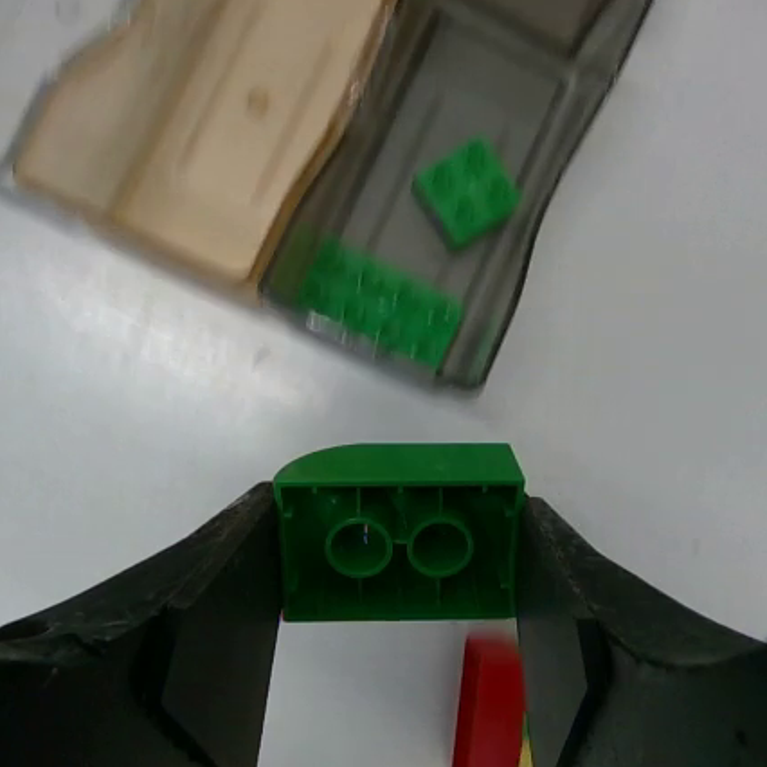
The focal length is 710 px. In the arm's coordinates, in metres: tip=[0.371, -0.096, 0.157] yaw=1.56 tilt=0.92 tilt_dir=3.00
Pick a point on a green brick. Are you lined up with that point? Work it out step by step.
Green brick: at (398, 532)
Where the gripper would land if it went straight down: (399, 508)
Offset right in the image ≈ -0.002 m
Offset up in the image ≈ -0.004 m
Image right, in the arm's axes = (cos(yaw), sin(yaw)) = (cos(1.56), sin(1.56)) = (0.011, 1.000)
Image up, in the arm's axes = (-sin(yaw), cos(yaw)) = (-1.000, 0.011)
Move = offset right × image right + offset up × image up = -0.002 × (0.011, 1.000) + (-0.004) × (-1.000, 0.011) = (0.004, -0.002) m
Goal = tip + move = (0.371, -0.096) + (0.004, -0.002) = (0.375, -0.098) m
Distance to move = √(0.004² + (-0.002)²) = 0.004 m
Lined up (within 0.02 m)? 0.004 < 0.02, so yes
